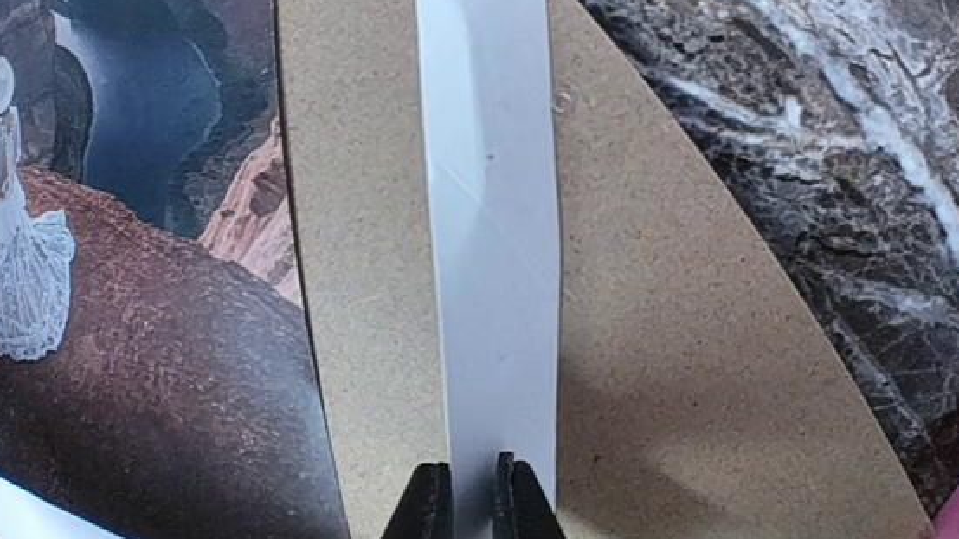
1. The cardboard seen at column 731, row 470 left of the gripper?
nope
